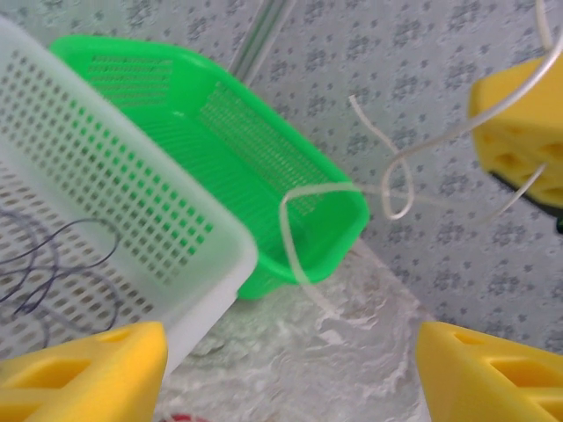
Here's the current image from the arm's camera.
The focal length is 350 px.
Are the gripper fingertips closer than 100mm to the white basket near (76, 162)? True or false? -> False.
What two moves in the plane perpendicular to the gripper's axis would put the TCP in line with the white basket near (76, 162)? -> Left: 199mm, then down: 24mm.
